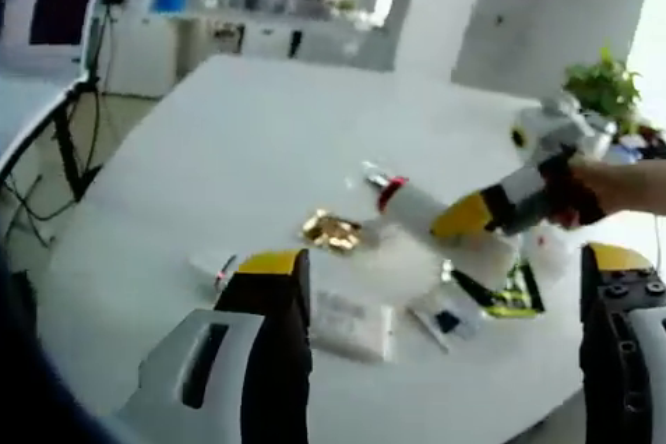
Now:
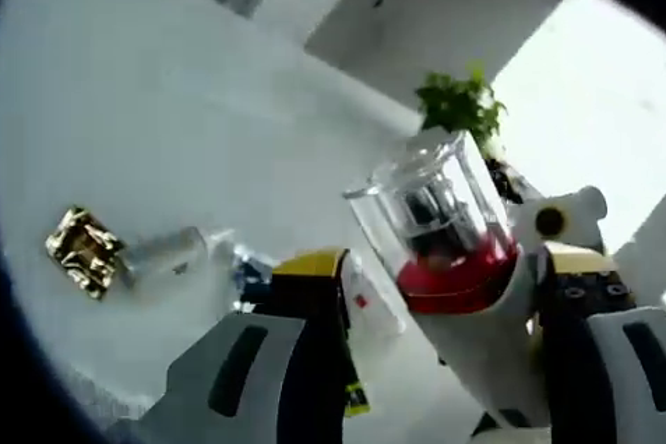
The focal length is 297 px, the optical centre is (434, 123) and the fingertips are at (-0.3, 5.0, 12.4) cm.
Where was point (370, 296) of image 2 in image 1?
[545, 236]
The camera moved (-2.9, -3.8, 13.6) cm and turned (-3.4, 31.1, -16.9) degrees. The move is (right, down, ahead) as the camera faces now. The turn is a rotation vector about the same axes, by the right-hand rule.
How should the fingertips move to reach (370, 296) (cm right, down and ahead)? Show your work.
Same point in image 1: (545, 236)
Lens distortion: too large to triangulate
Estimated depth ≈ 26.6 cm
Right of the camera ≈ -6.6 cm
Down from the camera ≈ 18.0 cm
Offset = (right, down, depth) − fingertips = (-6.6, 18.0, 26.6) − (-0.3, 5.0, 12.4) = (-6.3, 13.0, 14.2) cm
If I closed now, would that point be between the fingertips? no
